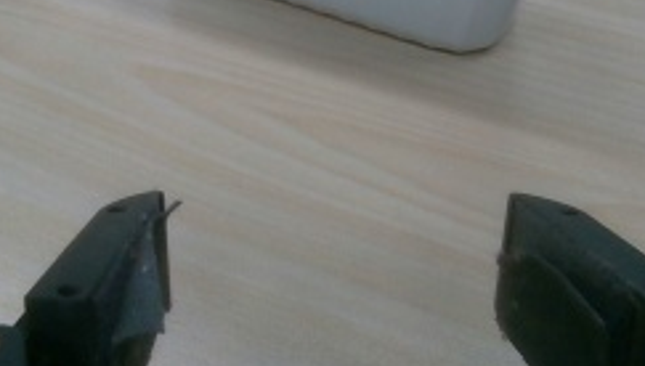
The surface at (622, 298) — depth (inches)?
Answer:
About 2.8 inches.
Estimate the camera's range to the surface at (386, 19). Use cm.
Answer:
About 22.2 centimetres.
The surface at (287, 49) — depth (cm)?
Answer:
About 21.1 centimetres.
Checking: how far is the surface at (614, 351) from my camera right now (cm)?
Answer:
About 7.3 centimetres.
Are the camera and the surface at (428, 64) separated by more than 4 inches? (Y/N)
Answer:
Y.
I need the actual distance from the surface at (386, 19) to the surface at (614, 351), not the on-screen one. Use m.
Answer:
About 0.171 metres.
